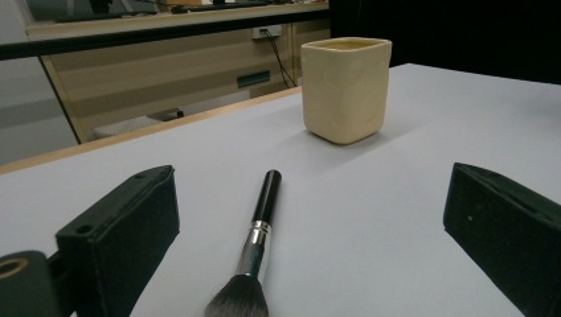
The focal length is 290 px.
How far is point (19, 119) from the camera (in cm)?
110.3
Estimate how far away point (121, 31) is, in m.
1.14
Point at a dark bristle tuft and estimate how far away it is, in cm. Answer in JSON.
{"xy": [238, 301], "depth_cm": 15.3}
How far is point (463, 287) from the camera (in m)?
0.17
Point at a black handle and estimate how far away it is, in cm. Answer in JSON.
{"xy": [271, 182], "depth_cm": 25.9}
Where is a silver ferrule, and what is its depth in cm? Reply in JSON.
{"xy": [254, 258], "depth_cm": 18.4}
